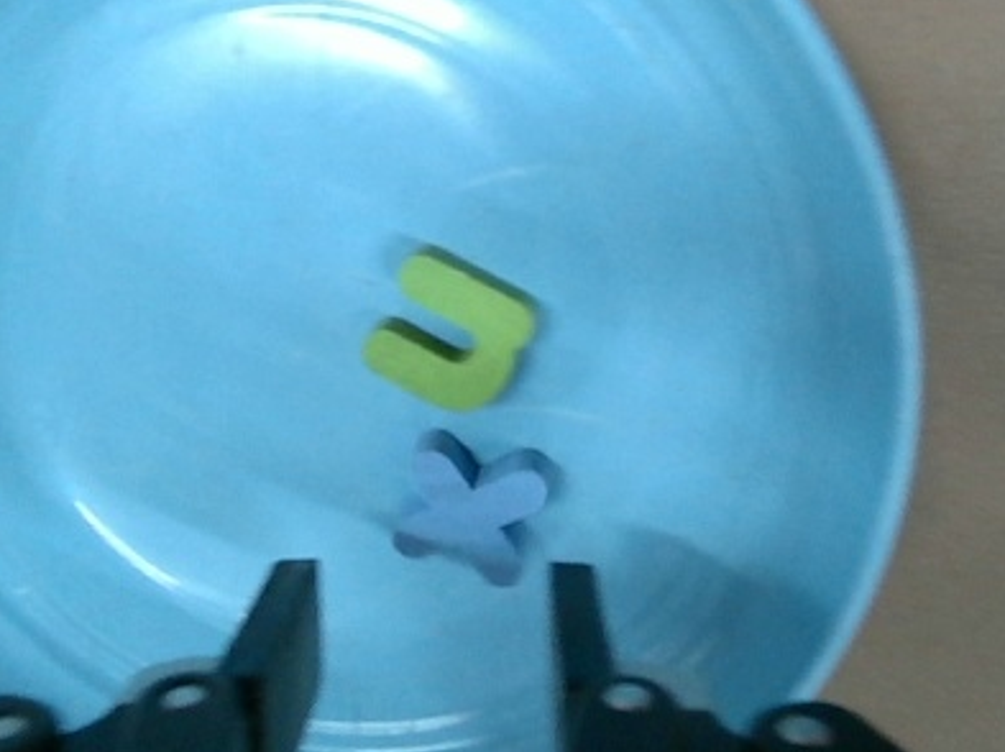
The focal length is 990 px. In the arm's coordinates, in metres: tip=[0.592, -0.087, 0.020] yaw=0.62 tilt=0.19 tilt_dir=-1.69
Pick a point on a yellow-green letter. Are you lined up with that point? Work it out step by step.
Yellow-green letter: pixel (489, 331)
Where the gripper would land: (447, 597)
Gap right in the image ≈ 0.009 m
Gap up in the image ≈ 0.052 m
Image right, in the arm's axes = (cos(yaw), sin(yaw)) = (cos(0.62), sin(0.62)) = (0.814, 0.581)
Image up, in the arm's axes = (-sin(yaw), cos(yaw)) = (-0.581, 0.814)
Move = gap right × image right + gap up × image up = 0.009 × (0.814, 0.581) + 0.052 × (-0.581, 0.814) = (-0.023, 0.048) m
Target = tip + move = (0.592, -0.087) + (-0.023, 0.048) = (0.569, -0.039) m
Length of the move = √((-0.023)² + 0.048²) = 0.053 m
Lined up (within 0.02 m)? 0.053 ≥ 0.02, so no
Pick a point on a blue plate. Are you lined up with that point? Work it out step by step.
Blue plate: pixel (52, 167)
Where the gripper would land: (447, 597)
Gap right in the image ≈ -0.067 m
Gap up in the image ≈ 0.080 m
Image right, in the arm's axes = (cos(yaw), sin(yaw)) = (cos(0.62), sin(0.62)) = (0.814, 0.581)
Image up, in the arm's axes = (-sin(yaw), cos(yaw)) = (-0.581, 0.814)
Move = gap right × image right + gap up × image up = -0.067 × (0.814, 0.581) + 0.080 × (-0.581, 0.814) = (-0.101, 0.026) m
Target = tip + move = (0.592, -0.087) + (-0.101, 0.026) = (0.491, -0.061) m
Length of the move = √((-0.101)² + 0.026²) = 0.104 m
Lined up (within 0.02 m)? 0.104 ≥ 0.02, so no
